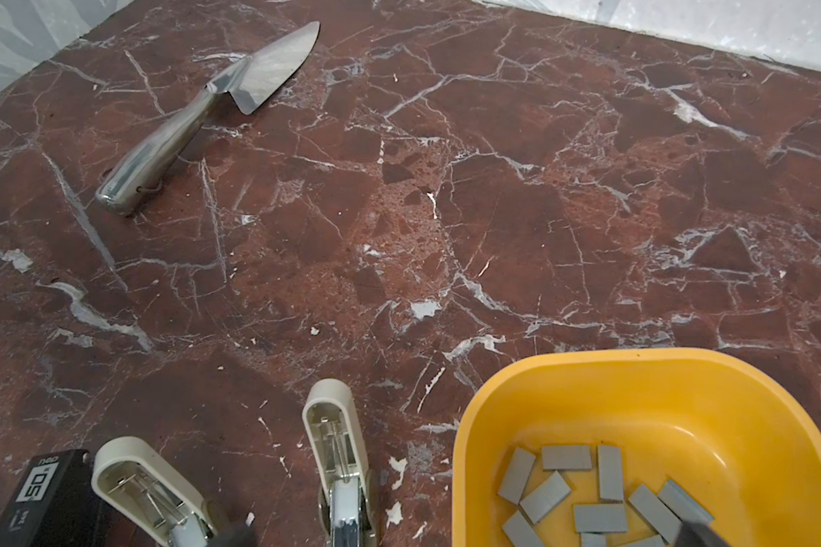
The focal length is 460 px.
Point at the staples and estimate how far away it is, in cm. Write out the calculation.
Pixel: (595, 520)
Edge pixels: (575, 520), (626, 517)
Size in pixels = √((626 - 575)² + (520 - 517)²) = 51 px
Actual size ≈ 2.7 cm
Depth = focal length · actual size / size in pixels = 460 · 2.7 / 51 = 24.4 cm
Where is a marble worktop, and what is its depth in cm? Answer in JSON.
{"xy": [602, 188], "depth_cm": 37.6}
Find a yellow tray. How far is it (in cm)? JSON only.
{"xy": [638, 356], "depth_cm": 22.9}
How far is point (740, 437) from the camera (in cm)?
24.2
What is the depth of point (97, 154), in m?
0.435
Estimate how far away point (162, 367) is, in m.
0.315
